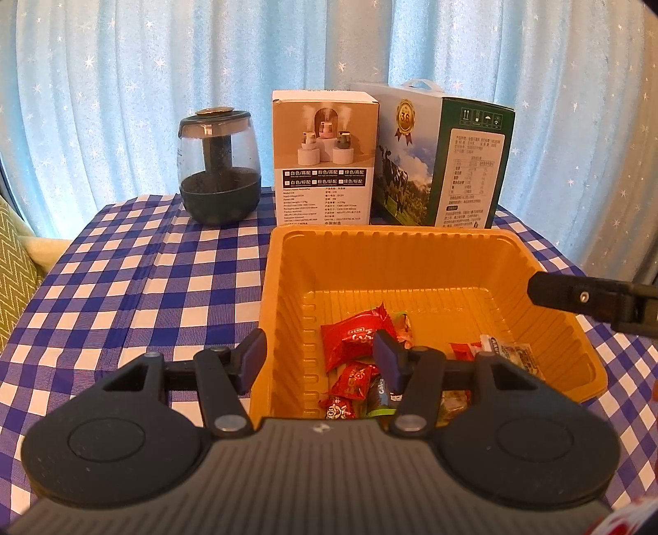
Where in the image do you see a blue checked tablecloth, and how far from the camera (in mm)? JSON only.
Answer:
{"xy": [123, 288], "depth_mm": 308}

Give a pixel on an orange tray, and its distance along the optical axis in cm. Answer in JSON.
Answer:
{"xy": [415, 264], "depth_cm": 30.6}

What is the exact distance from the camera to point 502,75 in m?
0.536

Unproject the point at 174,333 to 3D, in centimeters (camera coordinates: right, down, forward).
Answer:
(-13.9, 7.0, 26.3)

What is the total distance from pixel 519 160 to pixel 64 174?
1336mm

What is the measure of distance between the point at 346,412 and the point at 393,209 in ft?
1.010

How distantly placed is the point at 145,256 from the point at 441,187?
385 millimetres

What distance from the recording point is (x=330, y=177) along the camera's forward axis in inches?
15.29

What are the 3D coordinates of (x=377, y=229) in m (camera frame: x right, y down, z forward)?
(0.055, -0.030, 0.293)

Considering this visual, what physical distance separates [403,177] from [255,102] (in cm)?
41.1

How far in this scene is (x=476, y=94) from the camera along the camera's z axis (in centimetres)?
52.4

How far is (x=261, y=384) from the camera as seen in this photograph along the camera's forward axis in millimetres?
162

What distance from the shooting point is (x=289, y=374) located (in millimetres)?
206

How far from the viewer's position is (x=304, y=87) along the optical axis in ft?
2.068

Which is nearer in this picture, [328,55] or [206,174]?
[206,174]

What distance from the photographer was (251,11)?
468mm

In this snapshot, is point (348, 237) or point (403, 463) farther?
point (348, 237)

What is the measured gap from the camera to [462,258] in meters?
0.306

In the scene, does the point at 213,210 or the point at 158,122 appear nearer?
the point at 213,210
